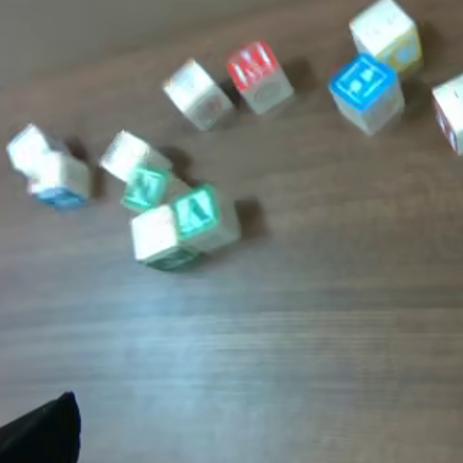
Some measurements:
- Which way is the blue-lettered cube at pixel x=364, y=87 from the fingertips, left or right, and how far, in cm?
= right by 3.4
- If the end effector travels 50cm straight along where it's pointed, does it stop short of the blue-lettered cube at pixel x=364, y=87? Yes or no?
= No
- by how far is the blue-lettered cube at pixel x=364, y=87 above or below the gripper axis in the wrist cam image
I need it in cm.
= up by 4.6
